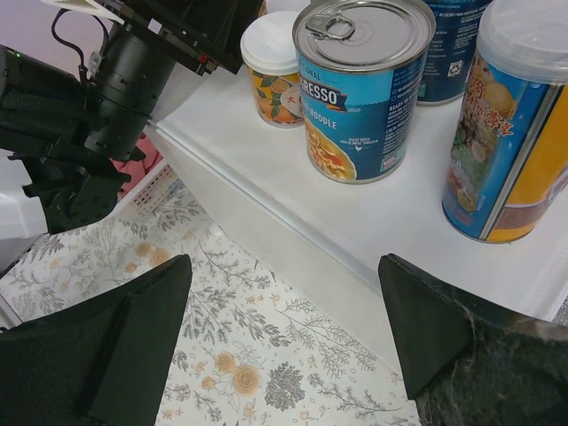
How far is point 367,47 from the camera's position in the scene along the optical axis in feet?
0.653

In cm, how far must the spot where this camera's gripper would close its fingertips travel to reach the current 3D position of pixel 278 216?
13.0

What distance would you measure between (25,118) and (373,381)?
0.488 m

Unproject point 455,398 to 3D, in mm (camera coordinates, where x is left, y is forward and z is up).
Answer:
(-41, 83, -44)

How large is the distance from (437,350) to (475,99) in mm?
131

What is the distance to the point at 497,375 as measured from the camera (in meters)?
0.066

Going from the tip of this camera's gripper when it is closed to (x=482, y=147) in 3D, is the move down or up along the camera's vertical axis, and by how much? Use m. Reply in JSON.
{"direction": "up", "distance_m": 0.055}

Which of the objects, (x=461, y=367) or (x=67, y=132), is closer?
(x=461, y=367)

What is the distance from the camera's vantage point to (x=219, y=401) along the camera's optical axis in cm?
50.1

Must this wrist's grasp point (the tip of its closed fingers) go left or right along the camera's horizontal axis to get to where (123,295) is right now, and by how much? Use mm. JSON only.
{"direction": "left", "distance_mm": 45}

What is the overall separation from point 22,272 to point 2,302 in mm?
61

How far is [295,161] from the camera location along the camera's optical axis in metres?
0.301

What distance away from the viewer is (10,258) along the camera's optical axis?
68.3cm

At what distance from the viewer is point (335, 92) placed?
0.206 meters

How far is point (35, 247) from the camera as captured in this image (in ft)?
2.247

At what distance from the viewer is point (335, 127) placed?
0.230 m

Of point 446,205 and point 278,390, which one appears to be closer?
point 446,205

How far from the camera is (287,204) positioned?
28.0 cm

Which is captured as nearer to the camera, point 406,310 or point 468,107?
point 406,310

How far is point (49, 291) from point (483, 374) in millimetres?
746

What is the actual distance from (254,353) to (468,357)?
488 mm

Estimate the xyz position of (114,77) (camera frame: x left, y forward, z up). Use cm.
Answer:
(14.0, 27.9, 11.3)

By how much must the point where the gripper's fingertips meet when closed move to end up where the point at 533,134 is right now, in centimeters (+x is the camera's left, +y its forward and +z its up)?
(-11.0, 0.3, 5.5)

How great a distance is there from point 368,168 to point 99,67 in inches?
9.06

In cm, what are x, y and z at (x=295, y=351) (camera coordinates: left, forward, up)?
(-1.2, 51.6, -19.9)

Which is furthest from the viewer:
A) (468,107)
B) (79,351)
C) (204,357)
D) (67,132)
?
(204,357)

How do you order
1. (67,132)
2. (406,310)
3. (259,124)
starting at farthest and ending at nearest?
1. (259,124)
2. (67,132)
3. (406,310)
